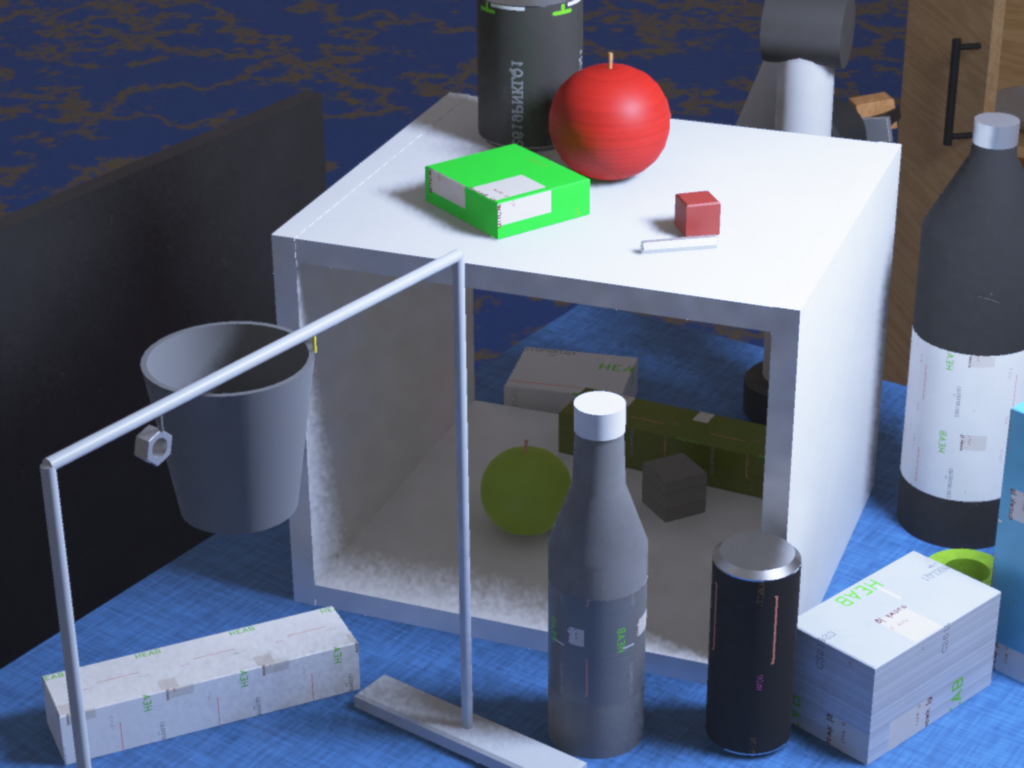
Checking the box at <206, 682> against point <884, 394>, the one with less depth is the box at <206, 682>.
The picture puts the bottle at <597, 594> at a depth of 4.0 ft.
The camera is separated from the block at <674, 487> by 4.9 ft.
